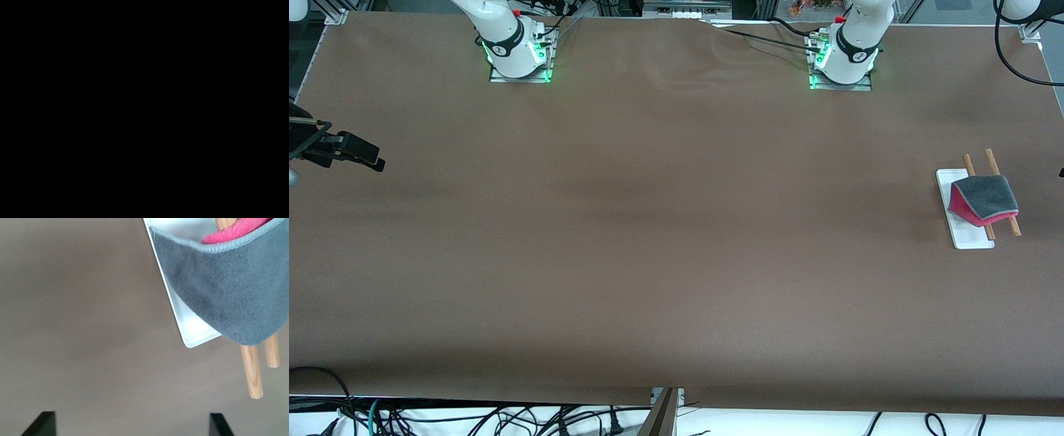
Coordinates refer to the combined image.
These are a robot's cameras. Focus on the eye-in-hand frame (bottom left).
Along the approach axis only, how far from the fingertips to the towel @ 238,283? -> 3.8 cm
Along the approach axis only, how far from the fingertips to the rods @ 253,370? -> 9.3 cm
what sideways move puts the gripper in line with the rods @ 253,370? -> 10.9 cm right
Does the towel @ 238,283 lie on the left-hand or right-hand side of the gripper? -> Right
